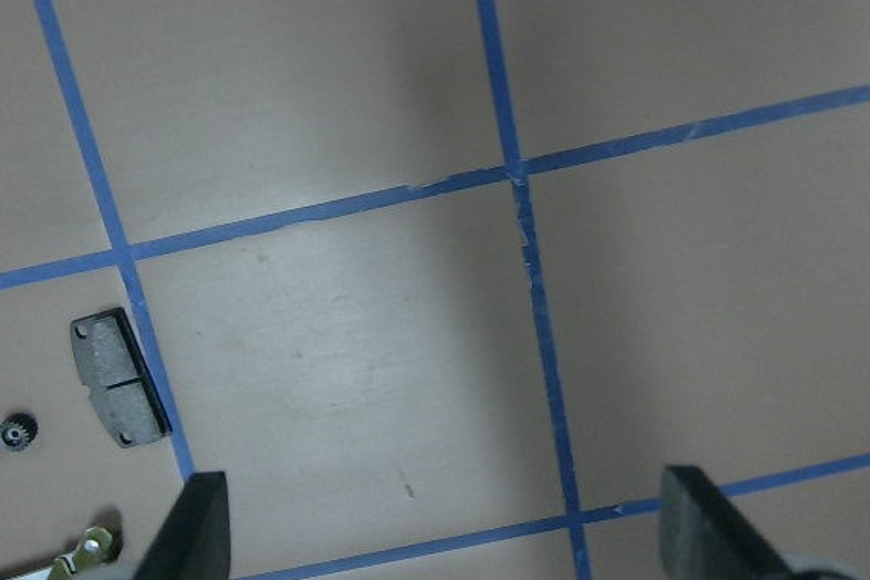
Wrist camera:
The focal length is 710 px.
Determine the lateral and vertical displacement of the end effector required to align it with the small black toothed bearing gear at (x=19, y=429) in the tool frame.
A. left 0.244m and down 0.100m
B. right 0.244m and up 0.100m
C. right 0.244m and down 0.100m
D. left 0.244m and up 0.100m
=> A
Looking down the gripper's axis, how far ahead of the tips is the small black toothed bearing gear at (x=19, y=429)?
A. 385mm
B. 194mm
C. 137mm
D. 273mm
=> D
